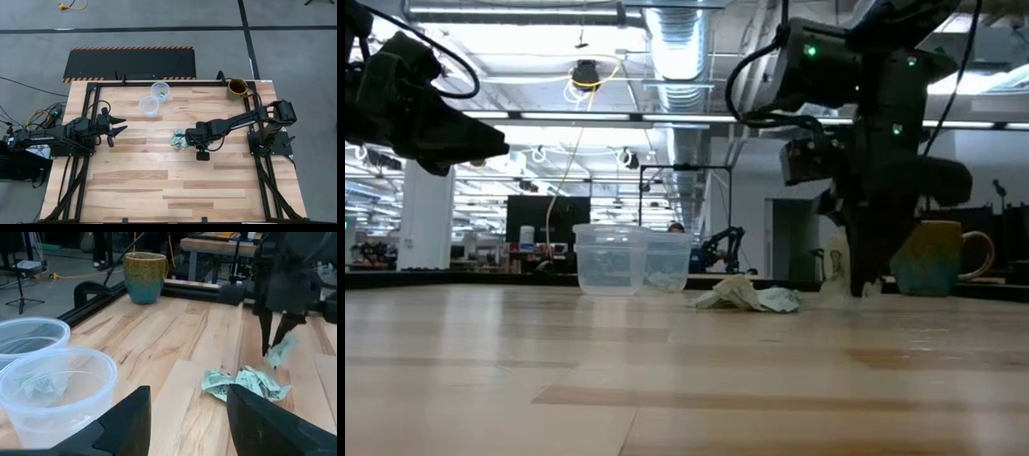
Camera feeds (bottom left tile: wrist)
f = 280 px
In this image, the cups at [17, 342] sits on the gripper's left.
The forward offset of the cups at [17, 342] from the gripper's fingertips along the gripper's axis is 24.4 centimetres.
